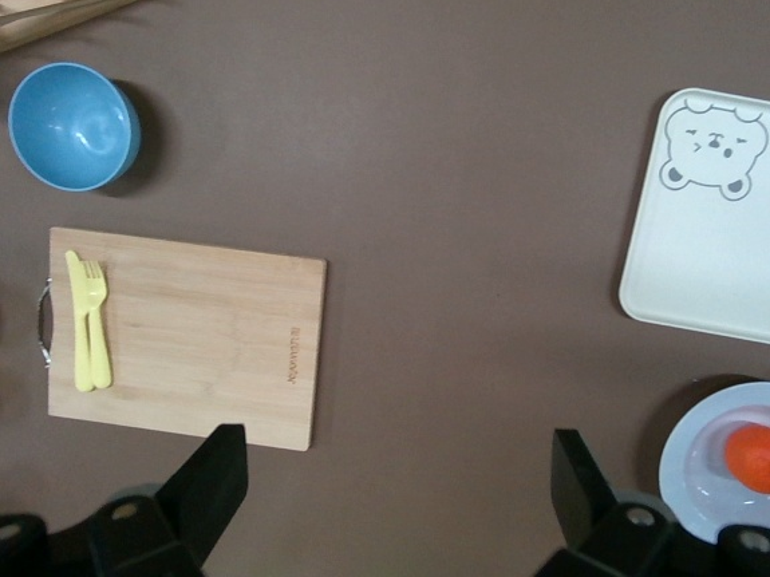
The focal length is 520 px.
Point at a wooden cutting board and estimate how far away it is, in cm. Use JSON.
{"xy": [212, 328], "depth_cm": 61.7}
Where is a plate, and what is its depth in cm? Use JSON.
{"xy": [706, 497], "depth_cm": 62.6}
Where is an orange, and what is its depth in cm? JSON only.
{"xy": [763, 457], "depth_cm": 56.7}
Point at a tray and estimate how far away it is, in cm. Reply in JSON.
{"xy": [742, 252], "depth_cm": 59.3}
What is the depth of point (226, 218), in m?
0.61
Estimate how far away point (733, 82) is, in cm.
57.2
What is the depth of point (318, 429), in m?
0.64
